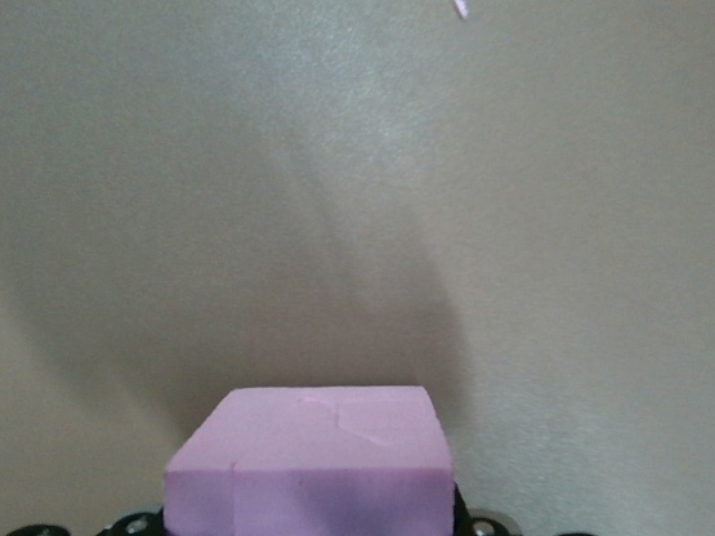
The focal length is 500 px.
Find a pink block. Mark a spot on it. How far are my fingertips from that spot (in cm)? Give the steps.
Where the fingertips would meet: pixel (324, 493), depth ≈ 16.4 cm
Pink block: pixel (309, 497), depth ≈ 10.6 cm
Ahead = object depth - fingertip depth = 10.6 - 16.4 = -5.8 cm
Right of the fingertips ≈ 0.1 cm
Down from the fingertips ≈ -2.1 cm
Total distance = √(ahead² + right² + down²) = √((-5.8)² + 0.1² + (-2.1)²) = 6.2 cm
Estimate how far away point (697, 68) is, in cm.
15.2
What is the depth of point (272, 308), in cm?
16.8
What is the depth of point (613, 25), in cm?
15.1
